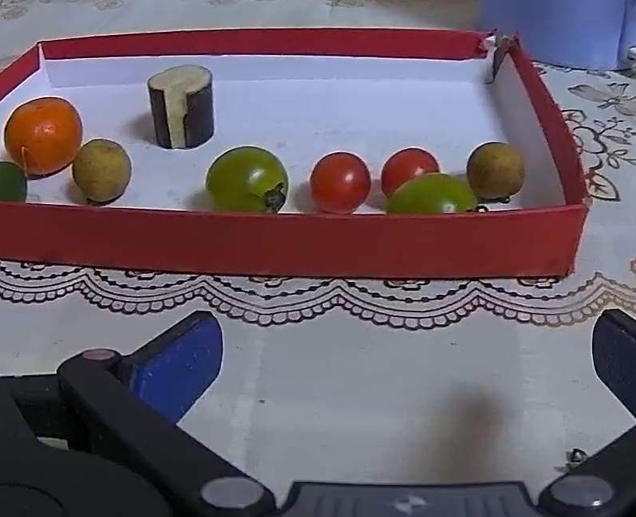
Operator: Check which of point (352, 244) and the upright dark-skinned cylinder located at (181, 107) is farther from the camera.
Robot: the upright dark-skinned cylinder located at (181, 107)
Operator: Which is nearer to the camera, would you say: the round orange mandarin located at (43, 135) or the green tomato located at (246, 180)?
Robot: the green tomato
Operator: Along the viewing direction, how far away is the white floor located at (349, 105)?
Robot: 33.7 cm
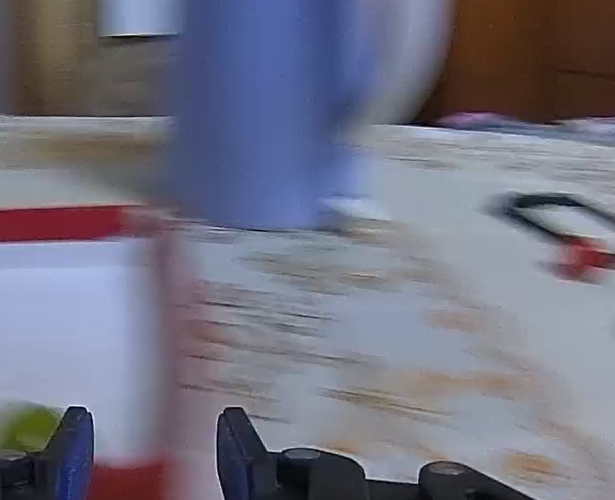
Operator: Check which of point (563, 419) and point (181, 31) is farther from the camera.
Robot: point (181, 31)
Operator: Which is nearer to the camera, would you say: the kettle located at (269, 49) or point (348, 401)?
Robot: point (348, 401)
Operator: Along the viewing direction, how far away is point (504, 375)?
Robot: 29.5 cm
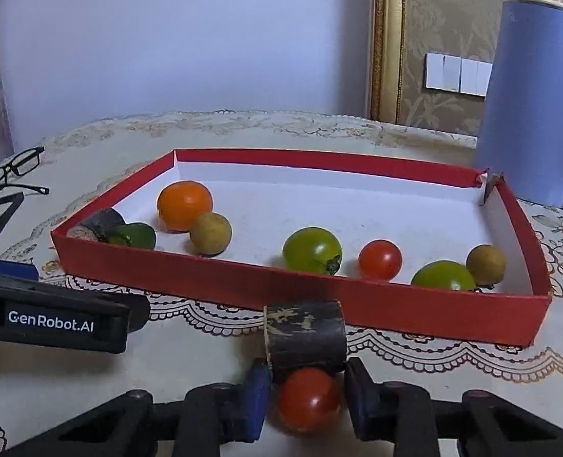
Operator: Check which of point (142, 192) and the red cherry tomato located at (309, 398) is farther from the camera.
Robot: point (142, 192)
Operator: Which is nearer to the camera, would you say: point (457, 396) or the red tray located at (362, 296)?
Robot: point (457, 396)
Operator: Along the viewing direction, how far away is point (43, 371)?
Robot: 16.5 cm
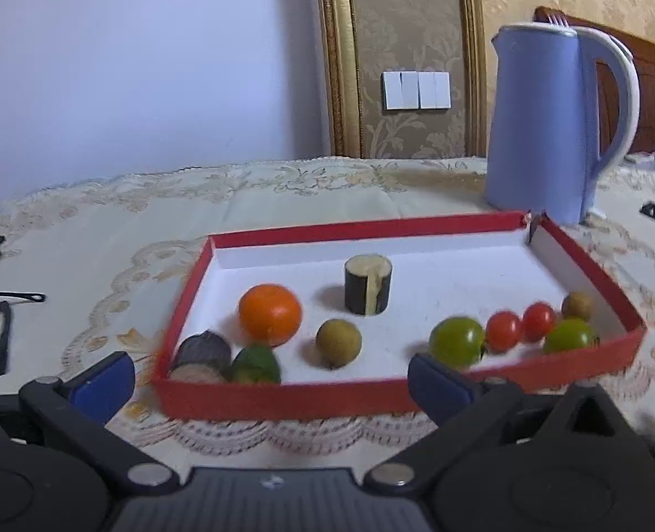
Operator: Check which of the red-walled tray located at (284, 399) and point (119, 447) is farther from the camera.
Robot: the red-walled tray located at (284, 399)
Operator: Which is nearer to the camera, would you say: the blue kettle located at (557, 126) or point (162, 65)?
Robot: the blue kettle located at (557, 126)
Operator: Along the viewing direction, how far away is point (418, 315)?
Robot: 30.0 cm
